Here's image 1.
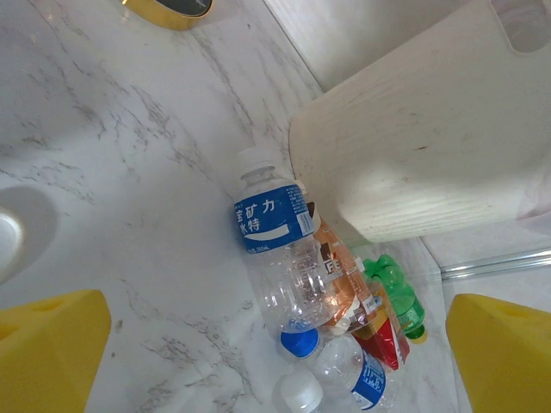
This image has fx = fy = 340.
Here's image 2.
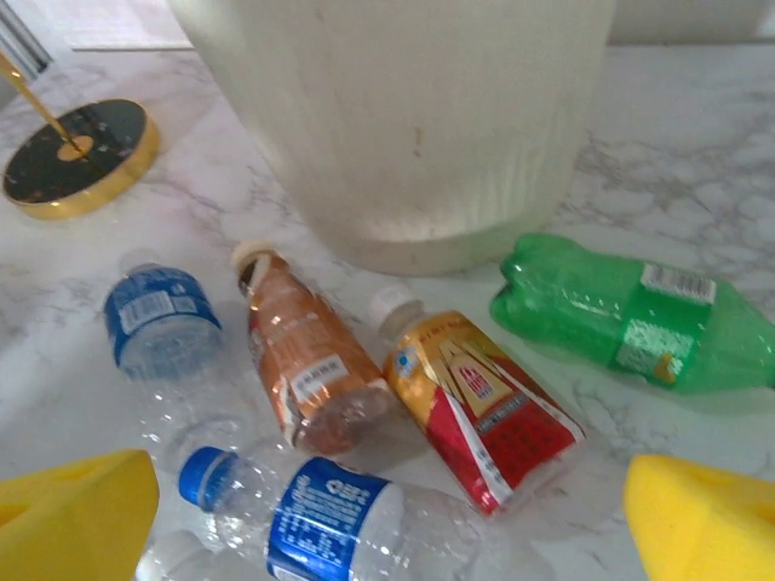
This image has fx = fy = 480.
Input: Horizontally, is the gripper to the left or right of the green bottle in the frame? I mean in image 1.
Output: left
